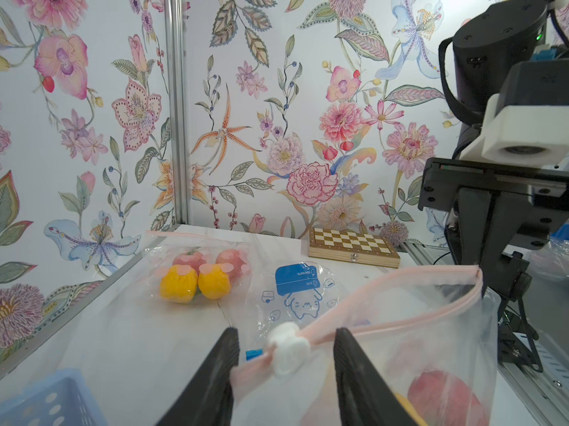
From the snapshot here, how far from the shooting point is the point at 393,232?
0.783 m

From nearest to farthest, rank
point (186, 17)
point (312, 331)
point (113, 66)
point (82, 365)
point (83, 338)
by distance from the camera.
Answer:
point (312, 331)
point (82, 365)
point (83, 338)
point (113, 66)
point (186, 17)

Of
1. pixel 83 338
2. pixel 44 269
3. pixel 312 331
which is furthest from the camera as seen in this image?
pixel 44 269

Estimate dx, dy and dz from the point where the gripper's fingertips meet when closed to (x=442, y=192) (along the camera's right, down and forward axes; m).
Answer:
(0.137, -0.065, 0.110)

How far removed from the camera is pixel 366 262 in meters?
0.638

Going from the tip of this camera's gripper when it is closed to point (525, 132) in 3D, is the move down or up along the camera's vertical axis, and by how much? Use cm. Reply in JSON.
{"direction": "up", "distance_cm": 8.8}

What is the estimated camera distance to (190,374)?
0.336 meters

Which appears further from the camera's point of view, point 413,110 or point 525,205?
point 413,110

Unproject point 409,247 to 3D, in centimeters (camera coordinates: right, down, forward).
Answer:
(39.8, 10.4, 75.7)

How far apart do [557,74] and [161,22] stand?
785 mm

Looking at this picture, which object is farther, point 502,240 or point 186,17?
point 186,17

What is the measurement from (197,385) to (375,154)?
0.740 metres

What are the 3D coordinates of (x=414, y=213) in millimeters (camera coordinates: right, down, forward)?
(415, 2, 757)

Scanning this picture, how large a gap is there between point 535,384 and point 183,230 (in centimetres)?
80.7

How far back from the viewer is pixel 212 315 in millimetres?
432

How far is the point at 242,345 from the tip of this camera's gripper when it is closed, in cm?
33.0

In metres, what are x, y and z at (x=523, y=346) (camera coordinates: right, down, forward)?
(0.424, 0.222, 0.423)

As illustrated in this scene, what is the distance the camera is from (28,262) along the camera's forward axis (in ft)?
1.260

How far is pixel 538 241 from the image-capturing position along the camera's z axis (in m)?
0.171

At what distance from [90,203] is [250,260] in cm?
35.5

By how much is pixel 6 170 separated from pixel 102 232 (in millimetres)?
207

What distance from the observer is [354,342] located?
0.277 feet

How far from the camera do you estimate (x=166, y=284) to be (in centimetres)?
42.2

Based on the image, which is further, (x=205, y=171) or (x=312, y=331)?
(x=205, y=171)

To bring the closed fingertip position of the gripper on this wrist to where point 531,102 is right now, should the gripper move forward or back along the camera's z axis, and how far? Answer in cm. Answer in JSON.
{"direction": "forward", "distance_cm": 2.4}

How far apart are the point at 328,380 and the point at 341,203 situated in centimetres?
50.7

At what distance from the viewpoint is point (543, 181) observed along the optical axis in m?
0.169
